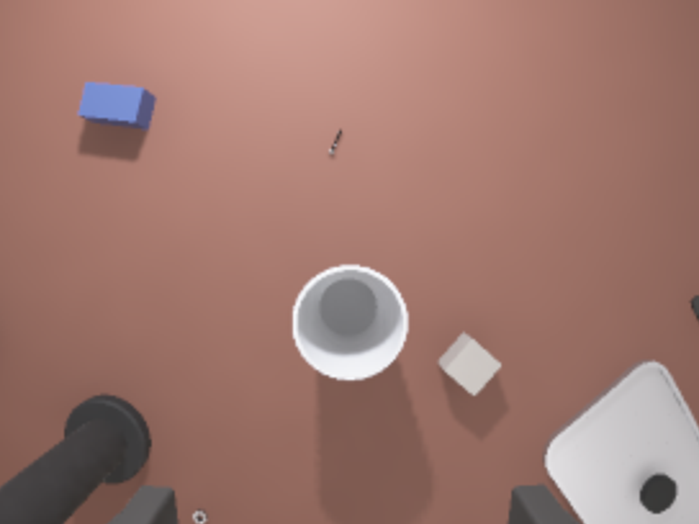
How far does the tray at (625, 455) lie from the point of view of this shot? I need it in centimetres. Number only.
51.4
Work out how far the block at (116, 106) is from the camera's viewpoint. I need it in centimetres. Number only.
46.3
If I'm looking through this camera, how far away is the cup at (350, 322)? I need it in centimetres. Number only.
50.5
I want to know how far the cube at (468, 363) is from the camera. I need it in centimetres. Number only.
47.4
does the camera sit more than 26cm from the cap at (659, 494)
yes
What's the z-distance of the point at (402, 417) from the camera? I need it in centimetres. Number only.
51.2
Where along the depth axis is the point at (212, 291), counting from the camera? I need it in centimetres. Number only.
50.6
